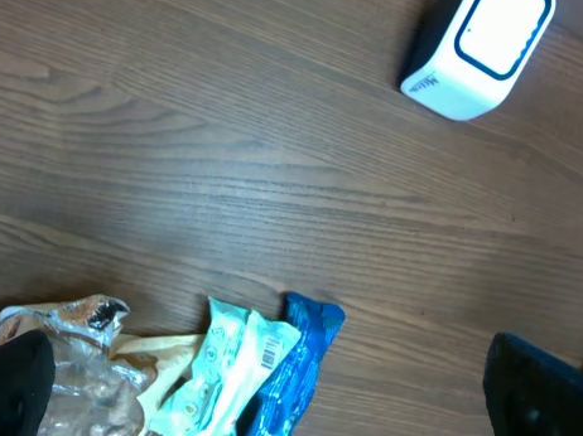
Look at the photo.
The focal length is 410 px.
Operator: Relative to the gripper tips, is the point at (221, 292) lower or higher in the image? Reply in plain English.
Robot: The point at (221, 292) is higher in the image.
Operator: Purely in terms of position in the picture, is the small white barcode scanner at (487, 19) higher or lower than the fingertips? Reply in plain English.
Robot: In the picture, the small white barcode scanner at (487, 19) appears higher than the fingertips.
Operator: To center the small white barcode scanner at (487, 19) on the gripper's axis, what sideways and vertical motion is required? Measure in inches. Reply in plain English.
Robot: Move the gripper 7.9 in right and 2.6 in up.
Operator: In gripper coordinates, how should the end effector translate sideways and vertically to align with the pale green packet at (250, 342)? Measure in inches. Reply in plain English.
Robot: The alignment correction needed for the pale green packet at (250, 342) in the tool frame is 0.4 in left and 6.5 in down.
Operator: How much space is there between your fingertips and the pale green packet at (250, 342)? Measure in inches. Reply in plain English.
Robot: Distance from the fingertips to the pale green packet at (250, 342): 9.5 in.
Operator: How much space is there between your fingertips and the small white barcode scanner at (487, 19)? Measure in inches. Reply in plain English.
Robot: Distance from the fingertips to the small white barcode scanner at (487, 19): 15.5 in.
